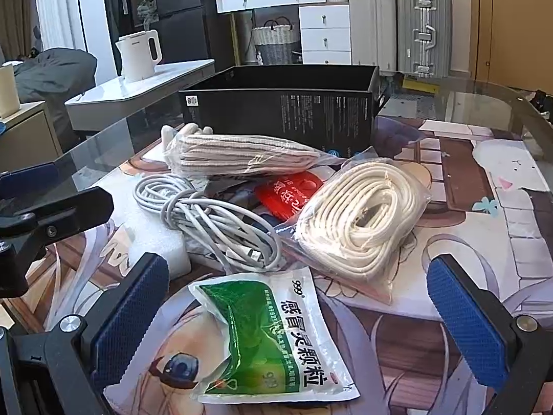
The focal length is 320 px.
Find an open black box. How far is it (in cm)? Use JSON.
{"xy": [284, 110], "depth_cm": 24.8}
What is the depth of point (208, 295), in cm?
14.7
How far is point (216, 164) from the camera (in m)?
0.20
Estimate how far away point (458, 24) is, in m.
1.96
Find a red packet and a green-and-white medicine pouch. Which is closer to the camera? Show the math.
Red packet: at (294, 192), depth ≈ 21.0 cm
Green-and-white medicine pouch: at (279, 337), depth ≈ 12.9 cm
Depths: 12.9 < 21.0
Answer: green-and-white medicine pouch
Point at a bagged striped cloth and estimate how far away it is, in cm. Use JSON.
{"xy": [243, 153], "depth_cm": 20.1}
